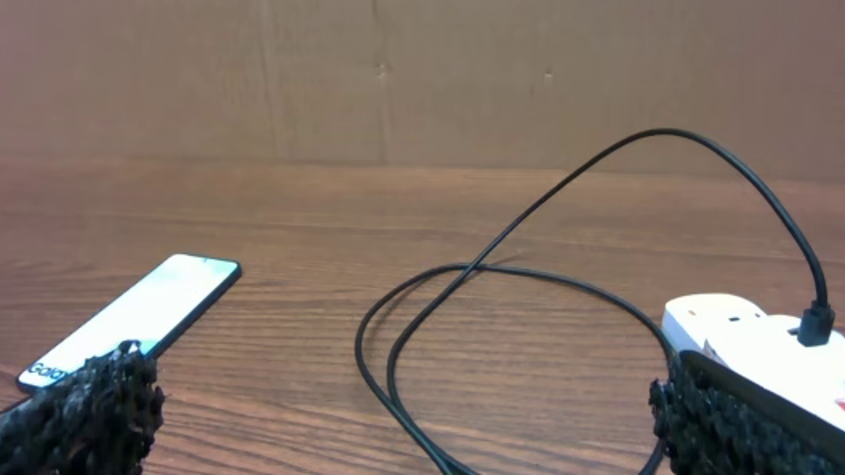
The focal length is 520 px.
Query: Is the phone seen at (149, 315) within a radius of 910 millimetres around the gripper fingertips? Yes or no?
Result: Yes
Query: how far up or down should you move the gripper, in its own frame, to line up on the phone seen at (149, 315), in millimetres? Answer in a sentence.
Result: Move 184 millimetres down.
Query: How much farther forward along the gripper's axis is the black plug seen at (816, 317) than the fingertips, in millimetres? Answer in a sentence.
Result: That'd be 140 millimetres.
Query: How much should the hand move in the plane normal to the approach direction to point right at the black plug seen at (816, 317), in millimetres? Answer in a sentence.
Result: Shift 204 millimetres right and 100 millimetres down.
